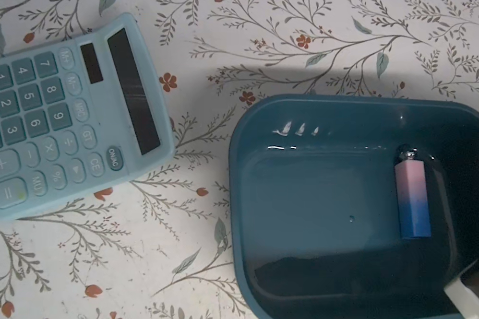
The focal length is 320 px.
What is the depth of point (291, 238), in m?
0.285
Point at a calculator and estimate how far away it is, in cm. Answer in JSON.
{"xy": [66, 120], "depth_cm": 24.7}
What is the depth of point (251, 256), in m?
0.274
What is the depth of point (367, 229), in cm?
30.2
